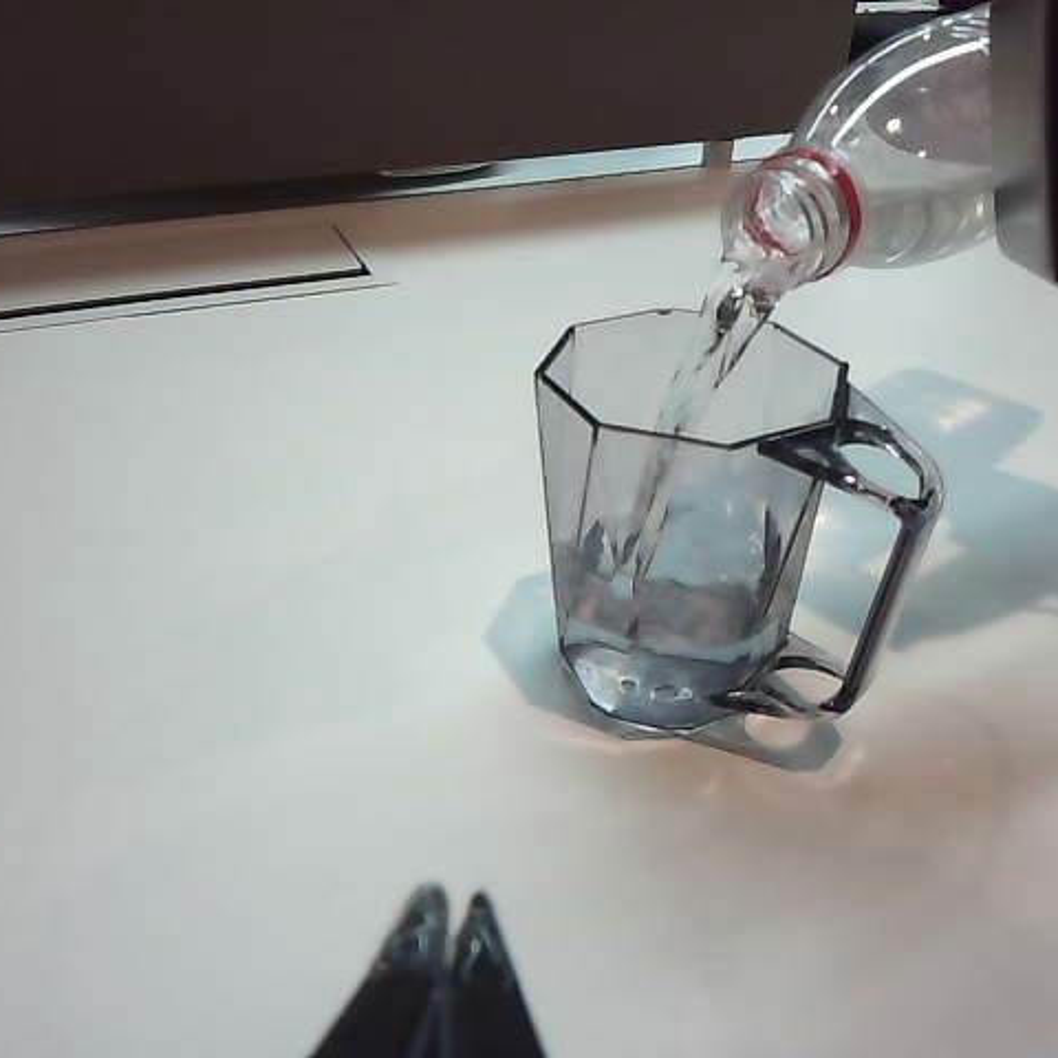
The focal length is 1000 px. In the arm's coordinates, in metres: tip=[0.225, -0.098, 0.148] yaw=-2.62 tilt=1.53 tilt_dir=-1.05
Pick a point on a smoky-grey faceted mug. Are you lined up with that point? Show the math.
Smoky-grey faceted mug: pixel (710, 532)
Spot straight below the gripper: below the image
Gap right in the image ~ 0.047 m
Gap up in the image ~ 0.154 m
Image right, in the arm's axes = (cos(yaw), sin(yaw)) = (cos(-2.62), sin(-2.62)) = (-0.867, -0.498)
Image up, in the arm's axes = (-sin(yaw), cos(yaw)) = (0.498, -0.867)
Move = gap right * image right + gap up * image up = 0.047 * (-0.867, -0.498) + 0.154 * (0.498, -0.867) = (0.036, -0.157) m
Target = tip + move = (0.225, -0.098) + (0.036, -0.157) = (0.261, -0.255) m
Distance to move = sqrt(0.036**2 + (-0.157)**2) = 0.161 m
Lined up (within 0.02 m)? 0.161 >= 0.02, so no
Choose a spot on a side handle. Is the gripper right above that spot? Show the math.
Side handle: pixel (902, 549)
Spot straight below the gripper: below the image
Gap right in the image ~ 0.090 m
Gap up in the image ~ 0.140 m
Image right, in the arm's axes = (cos(yaw), sin(yaw)) = (cos(-2.62), sin(-2.62)) = (-0.867, -0.498)
Image up, in the arm's axes = (-sin(yaw), cos(yaw)) = (0.498, -0.867)
Move = gap right * image right + gap up * image up = 0.090 * (-0.867, -0.498) + 0.140 * (0.498, -0.867) = (-0.008, -0.166) m
Target = tip + move = (0.225, -0.098) + (-0.008, -0.166) = (0.217, -0.264) m
Distance to move = sqrt((-0.008)**2 + (-0.166)**2) = 0.166 m
Lined up (within 0.02 m)? 0.166 >= 0.02, so no
